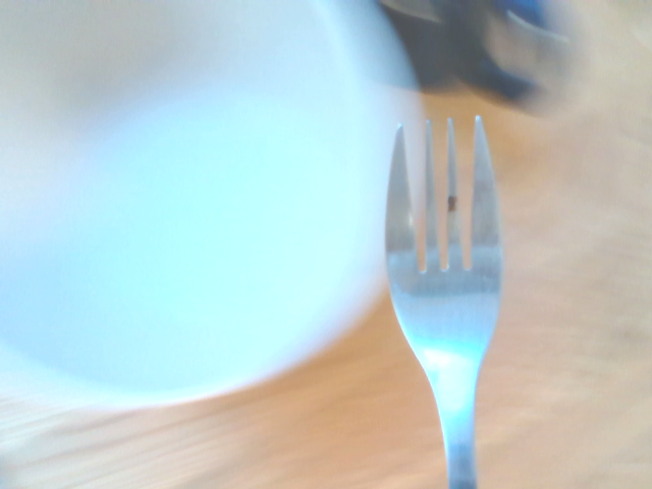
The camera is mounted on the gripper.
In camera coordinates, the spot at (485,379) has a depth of 0.30 metres.
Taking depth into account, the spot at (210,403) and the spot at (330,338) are 0.06 metres apart.
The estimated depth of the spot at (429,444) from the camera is 0.29 metres.
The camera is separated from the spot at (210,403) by 0.27 metres.
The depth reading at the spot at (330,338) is 0.28 metres.
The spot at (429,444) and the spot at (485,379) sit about 0.04 metres from each other.
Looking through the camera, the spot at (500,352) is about 0.30 metres away.
